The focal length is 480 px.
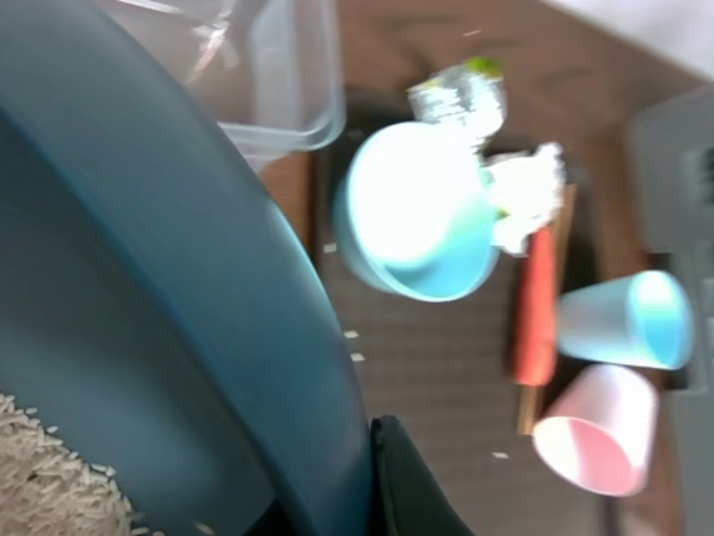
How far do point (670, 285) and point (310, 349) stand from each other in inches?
15.97

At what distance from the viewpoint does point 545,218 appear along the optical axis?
41.8 centimetres

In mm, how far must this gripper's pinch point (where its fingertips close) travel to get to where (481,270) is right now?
254

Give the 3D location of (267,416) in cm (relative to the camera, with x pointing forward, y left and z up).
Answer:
(5.6, 1.0, -1.7)

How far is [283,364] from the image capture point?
62mm

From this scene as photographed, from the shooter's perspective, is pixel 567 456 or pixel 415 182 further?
pixel 567 456

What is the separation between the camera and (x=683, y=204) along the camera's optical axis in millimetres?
501

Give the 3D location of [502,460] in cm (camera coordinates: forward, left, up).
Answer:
(37.2, -11.3, -15.0)

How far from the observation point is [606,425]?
13.76 inches

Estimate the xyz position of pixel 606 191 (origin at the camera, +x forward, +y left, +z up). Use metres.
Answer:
(0.515, -0.269, 0.083)

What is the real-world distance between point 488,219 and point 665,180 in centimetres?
30.6

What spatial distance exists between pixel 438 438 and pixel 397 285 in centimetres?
12.3

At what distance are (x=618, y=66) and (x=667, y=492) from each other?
479 millimetres

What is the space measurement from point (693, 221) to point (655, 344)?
0.191m

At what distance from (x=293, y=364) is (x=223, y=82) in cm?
28.7

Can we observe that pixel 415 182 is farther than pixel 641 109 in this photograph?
No

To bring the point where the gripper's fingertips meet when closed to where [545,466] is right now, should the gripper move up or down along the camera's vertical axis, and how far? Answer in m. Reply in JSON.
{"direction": "down", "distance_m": 0.130}

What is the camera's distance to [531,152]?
0.431 meters

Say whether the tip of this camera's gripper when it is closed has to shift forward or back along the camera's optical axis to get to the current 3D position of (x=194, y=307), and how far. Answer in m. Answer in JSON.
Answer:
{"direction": "back", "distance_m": 0.042}

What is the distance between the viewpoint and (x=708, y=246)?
47.9 centimetres

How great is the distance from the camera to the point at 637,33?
0.587 meters

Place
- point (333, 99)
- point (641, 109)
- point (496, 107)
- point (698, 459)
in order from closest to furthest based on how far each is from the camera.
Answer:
point (333, 99) < point (496, 107) < point (698, 459) < point (641, 109)

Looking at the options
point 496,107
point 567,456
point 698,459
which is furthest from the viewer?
point 698,459

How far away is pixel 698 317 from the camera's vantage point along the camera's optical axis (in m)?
0.483

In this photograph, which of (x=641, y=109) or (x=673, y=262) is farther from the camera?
(x=641, y=109)

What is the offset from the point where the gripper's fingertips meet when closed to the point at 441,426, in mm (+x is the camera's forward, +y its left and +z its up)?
(252, -60, -80)

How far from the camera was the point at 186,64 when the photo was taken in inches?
11.73
